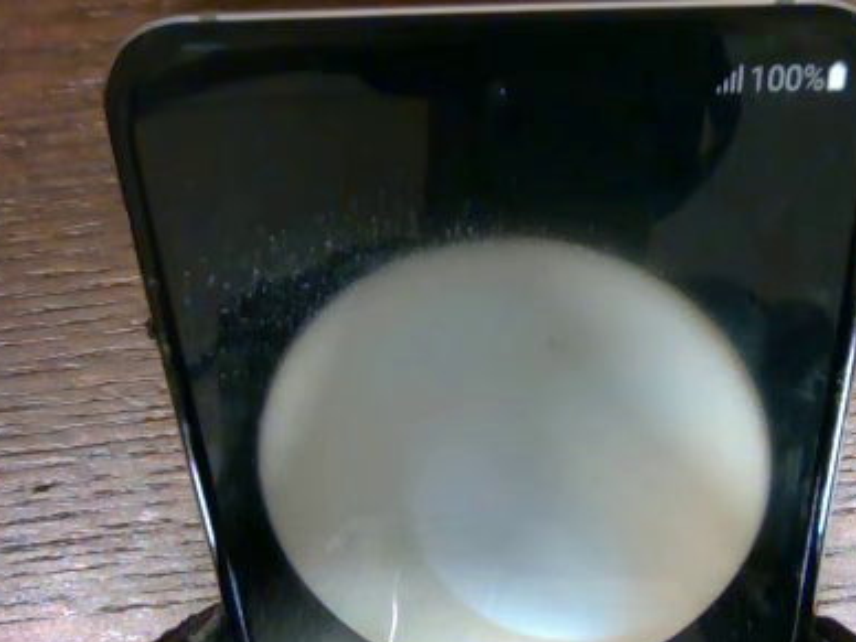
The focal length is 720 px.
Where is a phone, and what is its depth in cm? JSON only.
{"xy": [501, 212], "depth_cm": 6.9}
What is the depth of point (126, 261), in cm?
7.7
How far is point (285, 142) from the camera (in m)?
0.067
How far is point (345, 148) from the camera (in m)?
0.067
